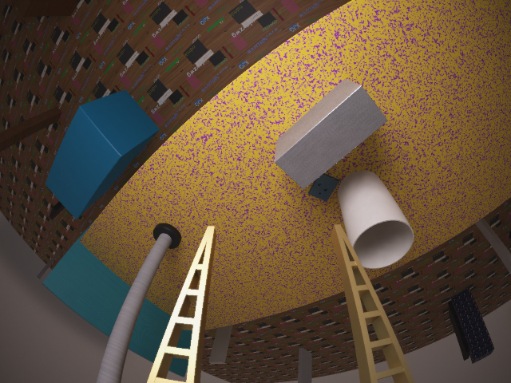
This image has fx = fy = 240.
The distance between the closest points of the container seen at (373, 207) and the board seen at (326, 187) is 0.8 cm.
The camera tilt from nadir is 32°.
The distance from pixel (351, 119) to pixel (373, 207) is 15.8 cm.
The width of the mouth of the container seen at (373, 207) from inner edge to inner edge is 11.7 cm.
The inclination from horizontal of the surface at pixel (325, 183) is 1°.
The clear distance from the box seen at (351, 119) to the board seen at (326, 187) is 4.6 cm.
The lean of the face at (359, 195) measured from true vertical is 1°.
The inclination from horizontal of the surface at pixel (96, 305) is 90°.
